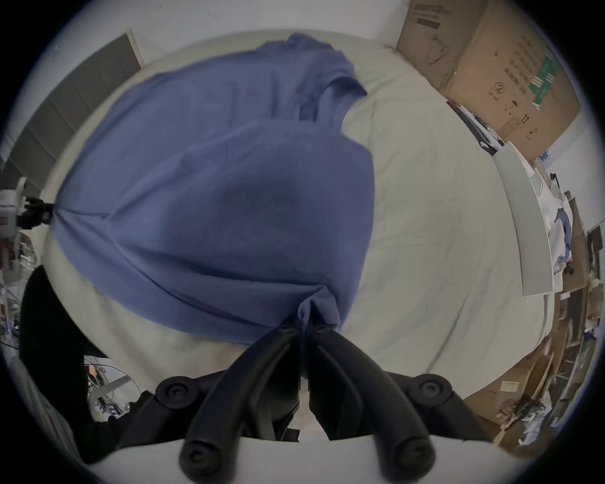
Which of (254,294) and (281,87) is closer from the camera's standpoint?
(254,294)

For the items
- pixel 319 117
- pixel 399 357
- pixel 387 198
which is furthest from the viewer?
pixel 319 117

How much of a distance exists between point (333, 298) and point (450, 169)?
0.21 m

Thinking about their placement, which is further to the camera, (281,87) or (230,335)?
(281,87)

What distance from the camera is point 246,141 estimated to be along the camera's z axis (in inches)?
5.76

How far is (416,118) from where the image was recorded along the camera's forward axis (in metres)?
0.18

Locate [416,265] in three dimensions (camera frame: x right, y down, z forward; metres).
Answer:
(0.091, 0.018, 0.124)

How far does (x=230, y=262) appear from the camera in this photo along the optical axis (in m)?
0.12

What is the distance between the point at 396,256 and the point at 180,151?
0.23 m

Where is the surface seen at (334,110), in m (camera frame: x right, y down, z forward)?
(0.036, -0.147, 0.163)

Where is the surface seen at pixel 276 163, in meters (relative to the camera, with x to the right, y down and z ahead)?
(-0.022, -0.065, 0.139)

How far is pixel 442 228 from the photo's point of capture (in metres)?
0.13

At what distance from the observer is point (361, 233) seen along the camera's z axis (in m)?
0.13

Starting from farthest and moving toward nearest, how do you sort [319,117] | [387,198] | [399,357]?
[319,117] → [387,198] → [399,357]

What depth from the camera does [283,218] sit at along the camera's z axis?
0.426ft

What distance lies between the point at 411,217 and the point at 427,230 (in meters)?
0.02

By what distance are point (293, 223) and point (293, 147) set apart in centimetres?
7.1

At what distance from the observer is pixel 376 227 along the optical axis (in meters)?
0.13

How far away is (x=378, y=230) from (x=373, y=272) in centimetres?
3.3

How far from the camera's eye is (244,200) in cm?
13.3

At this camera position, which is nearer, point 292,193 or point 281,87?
point 292,193

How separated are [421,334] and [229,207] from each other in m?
0.18

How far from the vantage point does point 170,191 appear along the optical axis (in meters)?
0.13
